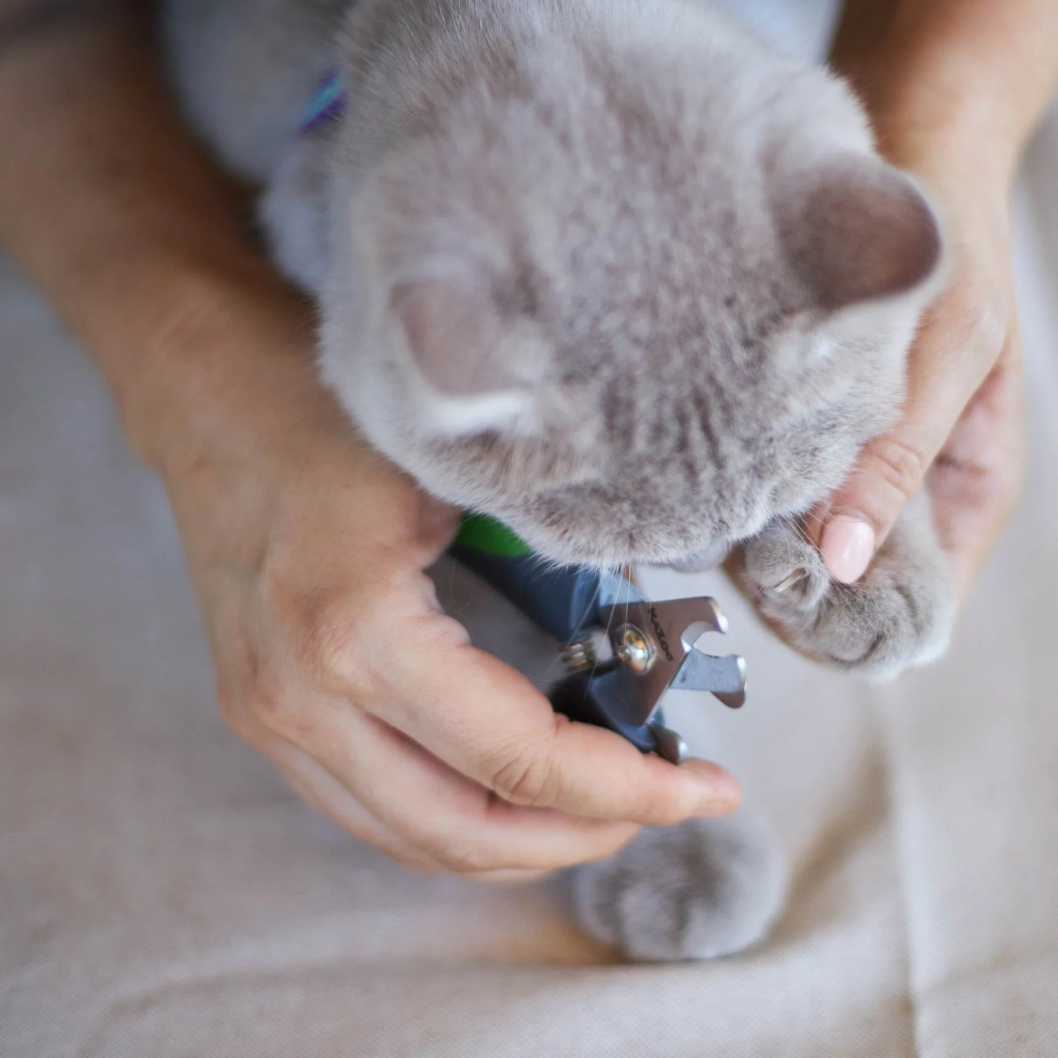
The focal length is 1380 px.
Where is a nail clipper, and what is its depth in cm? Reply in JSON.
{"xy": [608, 637], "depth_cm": 28.7}
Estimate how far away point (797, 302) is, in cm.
24.3
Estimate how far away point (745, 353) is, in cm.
24.5
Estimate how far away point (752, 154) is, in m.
0.252
